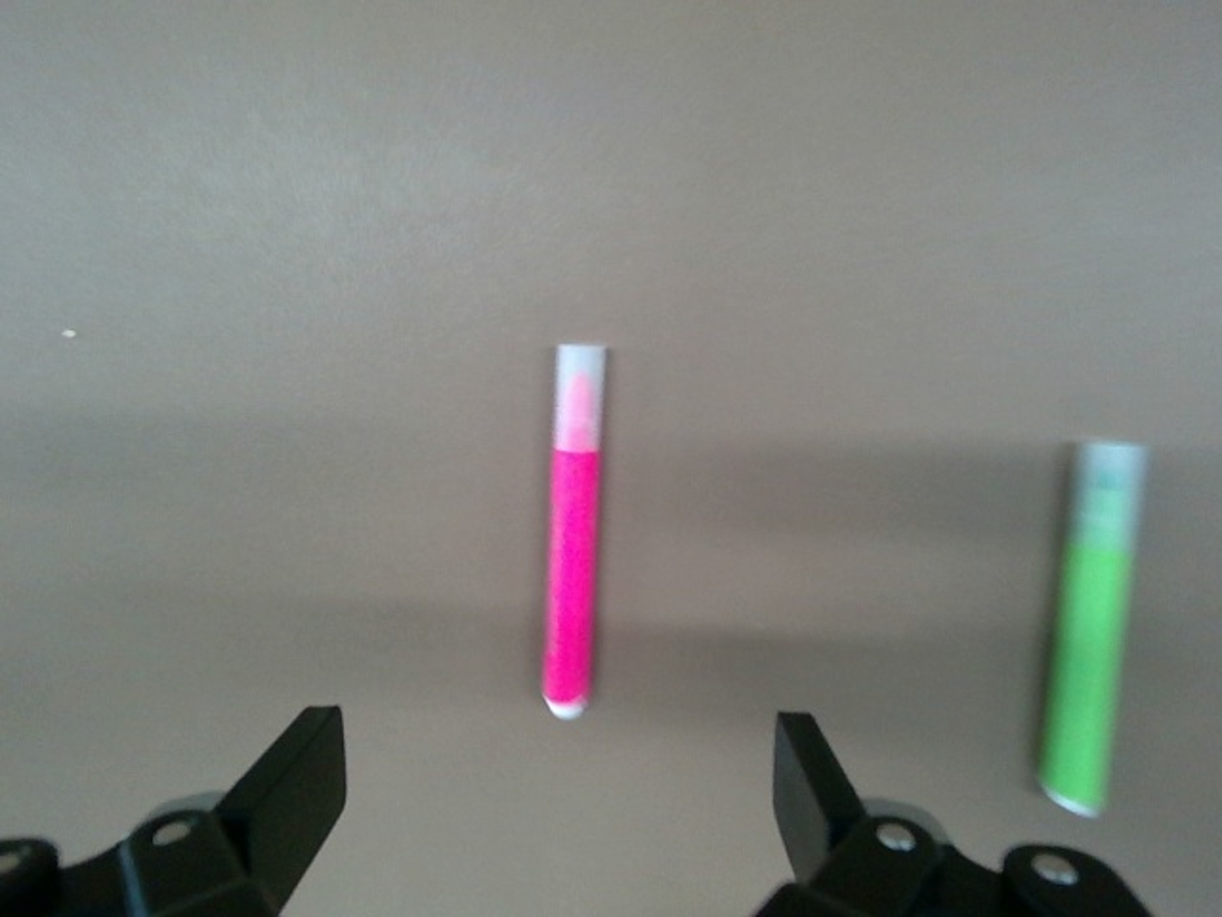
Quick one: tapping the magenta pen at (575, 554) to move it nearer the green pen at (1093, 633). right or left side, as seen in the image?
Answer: left
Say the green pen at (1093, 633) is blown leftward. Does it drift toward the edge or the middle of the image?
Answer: the middle
